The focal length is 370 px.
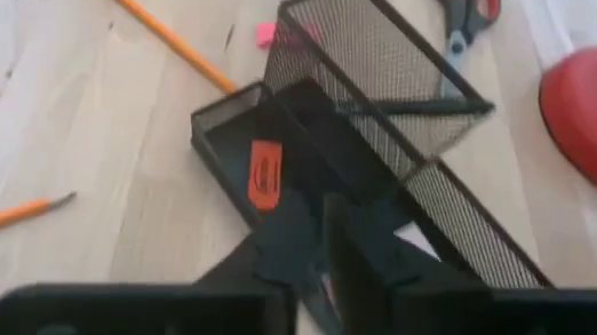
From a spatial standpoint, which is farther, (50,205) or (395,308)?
(50,205)

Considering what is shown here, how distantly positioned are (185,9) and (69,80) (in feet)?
0.34

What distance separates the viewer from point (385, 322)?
6.4 cm

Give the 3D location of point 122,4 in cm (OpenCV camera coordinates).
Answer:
(-13.4, -12.4, 27.0)

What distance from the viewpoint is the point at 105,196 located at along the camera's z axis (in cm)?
21.4

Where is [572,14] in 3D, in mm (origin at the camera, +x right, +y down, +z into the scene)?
(288, -162, 407)

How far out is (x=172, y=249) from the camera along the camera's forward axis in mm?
213

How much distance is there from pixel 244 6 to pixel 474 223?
23.3cm

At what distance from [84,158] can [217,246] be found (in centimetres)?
9.8

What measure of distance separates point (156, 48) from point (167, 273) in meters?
0.16

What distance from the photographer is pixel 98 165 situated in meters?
0.22

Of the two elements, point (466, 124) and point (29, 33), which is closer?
point (466, 124)

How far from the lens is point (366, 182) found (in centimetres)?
20.1

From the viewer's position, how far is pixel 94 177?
21.6cm

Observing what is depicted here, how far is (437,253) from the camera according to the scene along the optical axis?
0.799 feet

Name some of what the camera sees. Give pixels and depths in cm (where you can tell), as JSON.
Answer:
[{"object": "red-handled scissors", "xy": [467, 2], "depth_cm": 36.0}, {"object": "black mesh organizer", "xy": [389, 65]}]

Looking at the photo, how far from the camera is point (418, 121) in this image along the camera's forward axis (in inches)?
7.62

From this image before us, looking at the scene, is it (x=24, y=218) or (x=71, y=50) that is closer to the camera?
(x=24, y=218)
